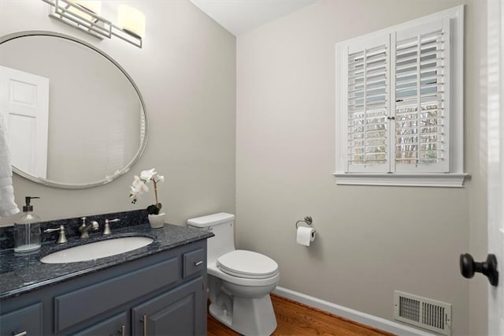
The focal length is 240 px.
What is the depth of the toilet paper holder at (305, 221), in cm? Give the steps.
Edge pixels: (295, 223), (312, 221)
True size: about 15.0 cm
Size in pixels = sqrt((312 - 295)^2 + (223 - 221)^2) = 17 px
Distance from the camera = focal length * true size / size in pixels = 240 * 15.0 / 17 = 211.8 cm
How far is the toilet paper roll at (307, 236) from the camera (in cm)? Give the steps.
Edge pixels: (306, 226), (306, 246)
True size: about 16.6 cm
Size in pixels = 246 - 226 = 20 px
Distance from the camera = focal length * true size / size in pixels = 240 * 16.6 / 20 = 199.2 cm
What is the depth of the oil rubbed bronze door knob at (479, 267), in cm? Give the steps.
Edge pixels: (460, 270), (498, 270)
True size: about 8.2 cm
Size in pixels = 498 - 460 = 38 px
Distance from the camera = focal length * true size / size in pixels = 240 * 8.2 / 38 = 51.8 cm
